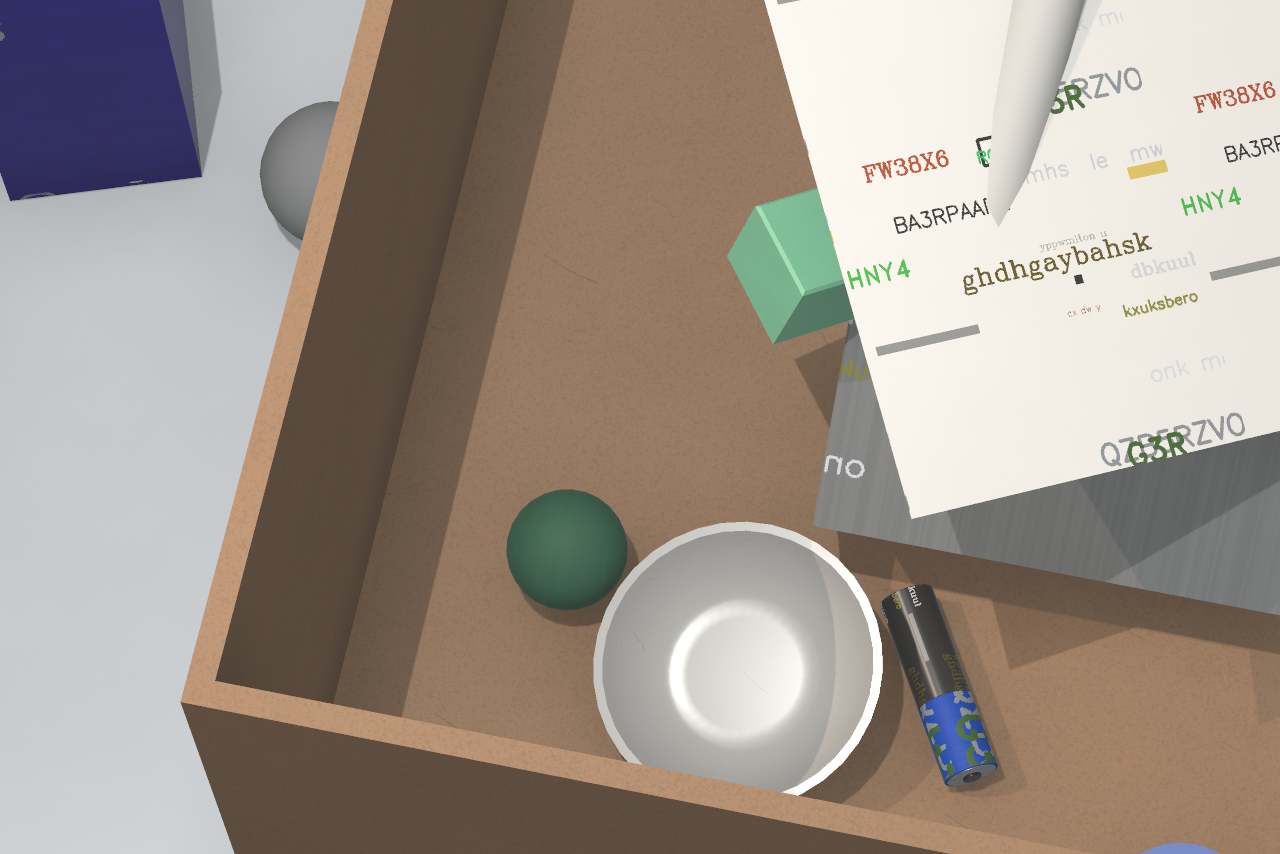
The surface at 1038,75 sits 1.2 meters from the camera.
From where the picture was taken, the ball at 567,549 is about 1.2 meters away.
The image puts the cube at 791,267 at a depth of 1.2 meters.
The depth of the battery at 938,685 is 1.2 meters.
Of the surface at 859,525 and the surface at 659,827, the lower depth value goes to the surface at 659,827.
The surface at 1161,531 has a depth from the camera of 1.2 meters.
